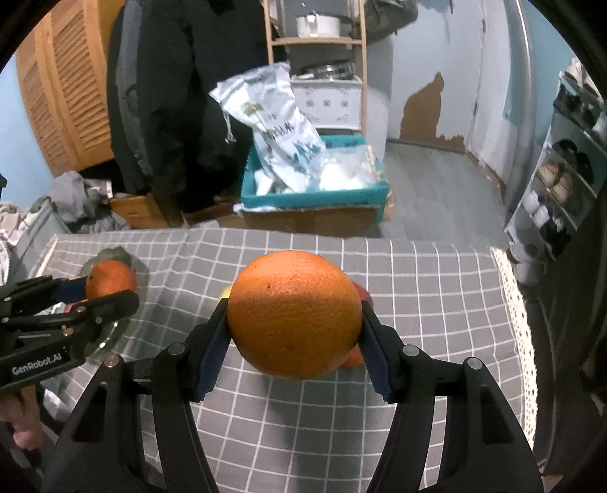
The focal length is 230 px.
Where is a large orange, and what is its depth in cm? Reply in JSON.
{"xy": [294, 308], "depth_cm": 8.4}
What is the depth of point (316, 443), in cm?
19.2
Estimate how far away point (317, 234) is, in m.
0.604
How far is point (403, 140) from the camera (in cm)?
141.7
